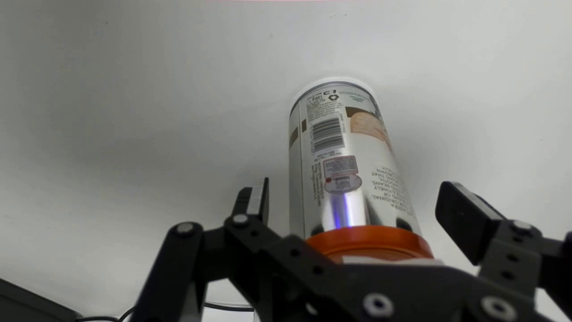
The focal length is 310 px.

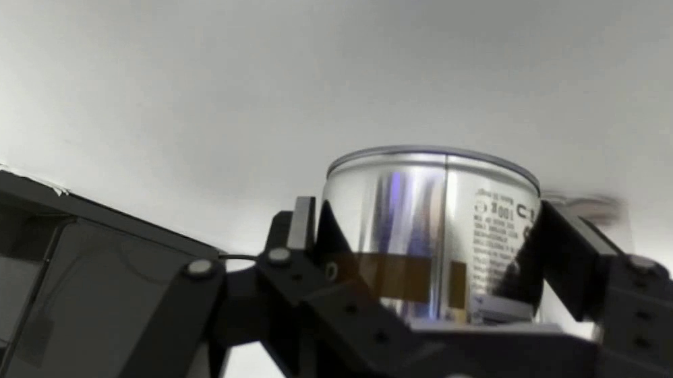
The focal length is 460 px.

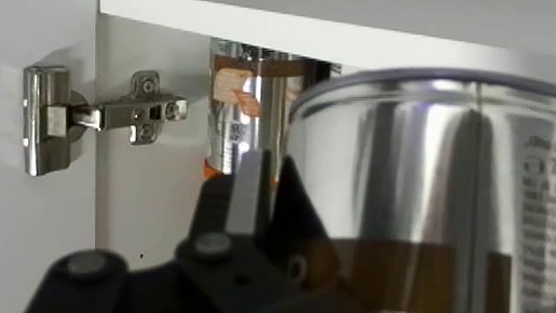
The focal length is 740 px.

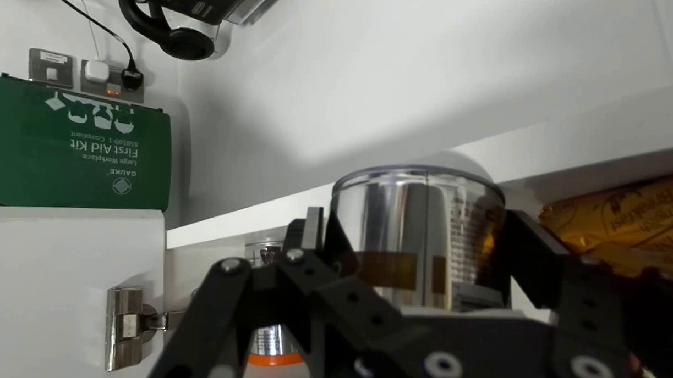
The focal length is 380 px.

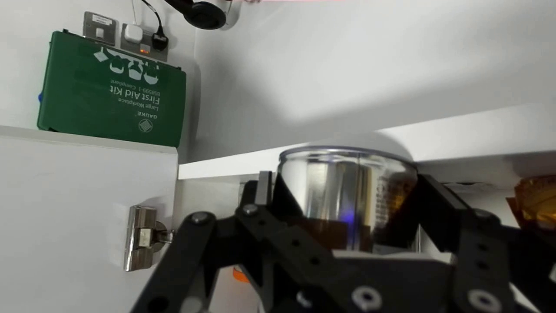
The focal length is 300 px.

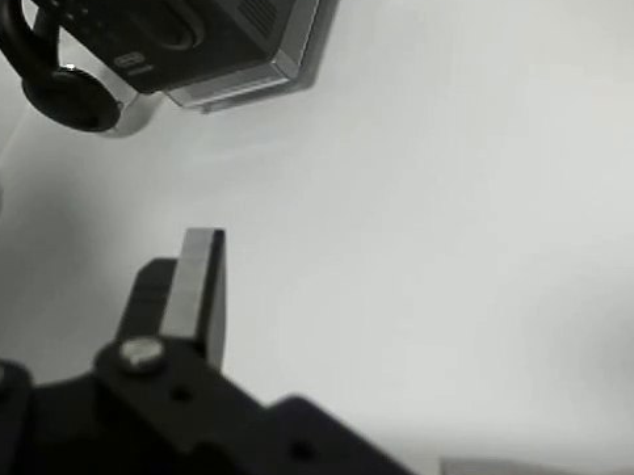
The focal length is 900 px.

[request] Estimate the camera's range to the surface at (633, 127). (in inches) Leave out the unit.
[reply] 25.5
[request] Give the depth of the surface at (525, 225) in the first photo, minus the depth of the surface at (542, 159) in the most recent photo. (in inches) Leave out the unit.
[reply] -22.3
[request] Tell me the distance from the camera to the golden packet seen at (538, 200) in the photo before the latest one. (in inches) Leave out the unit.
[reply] 6.9
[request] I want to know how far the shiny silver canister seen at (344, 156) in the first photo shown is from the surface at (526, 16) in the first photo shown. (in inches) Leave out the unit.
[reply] 5.8
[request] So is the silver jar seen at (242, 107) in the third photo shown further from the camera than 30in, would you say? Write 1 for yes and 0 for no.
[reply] 0
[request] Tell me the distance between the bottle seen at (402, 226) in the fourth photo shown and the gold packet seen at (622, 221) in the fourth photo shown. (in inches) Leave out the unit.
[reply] 4.4
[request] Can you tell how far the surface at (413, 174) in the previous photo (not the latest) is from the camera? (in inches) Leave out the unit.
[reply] 5.7
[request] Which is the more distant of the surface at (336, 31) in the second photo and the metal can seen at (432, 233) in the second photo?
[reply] surface at (336, 31) in the second photo
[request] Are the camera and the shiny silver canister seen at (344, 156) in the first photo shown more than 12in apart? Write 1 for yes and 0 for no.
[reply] 0
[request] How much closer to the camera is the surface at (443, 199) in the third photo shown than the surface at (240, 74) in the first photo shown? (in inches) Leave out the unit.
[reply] 3.5
